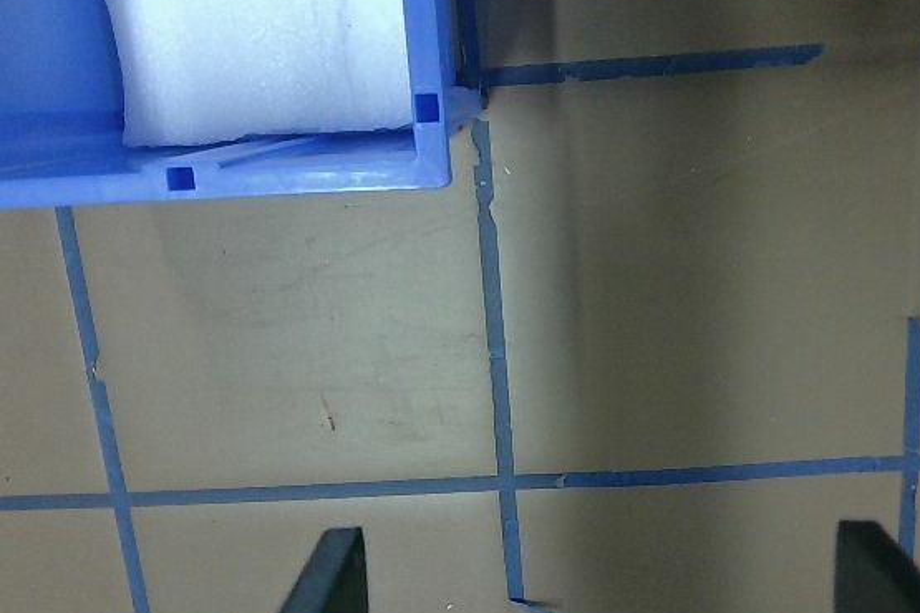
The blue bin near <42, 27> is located 0.34 meters from the end effector's fingertips.
